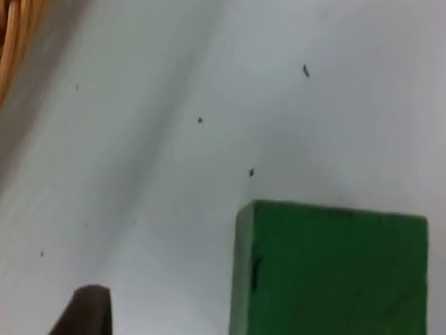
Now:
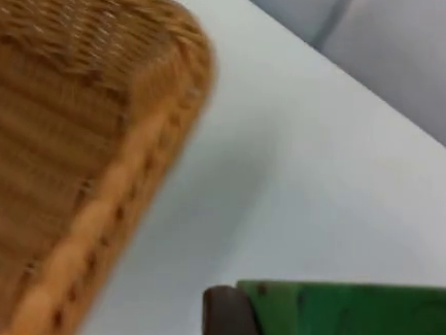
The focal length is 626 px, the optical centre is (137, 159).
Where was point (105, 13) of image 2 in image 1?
out of view
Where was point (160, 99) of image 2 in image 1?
out of view
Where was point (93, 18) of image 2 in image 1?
out of view
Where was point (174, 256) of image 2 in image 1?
[147, 36]
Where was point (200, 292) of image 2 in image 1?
[184, 75]
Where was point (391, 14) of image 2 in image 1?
out of view
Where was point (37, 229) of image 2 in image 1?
out of view
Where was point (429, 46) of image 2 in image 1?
out of view
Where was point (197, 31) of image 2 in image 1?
out of view
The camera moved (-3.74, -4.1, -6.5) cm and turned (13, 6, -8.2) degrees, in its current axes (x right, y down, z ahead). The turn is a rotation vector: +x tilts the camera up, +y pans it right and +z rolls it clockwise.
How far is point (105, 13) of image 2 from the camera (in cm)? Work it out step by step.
In image 1: out of view, so can't triangulate
Depth by eye ≈ 30.5 cm
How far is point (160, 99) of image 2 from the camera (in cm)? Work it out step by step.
In image 1: out of view, so can't triangulate
Depth by eye ≈ 29.3 cm
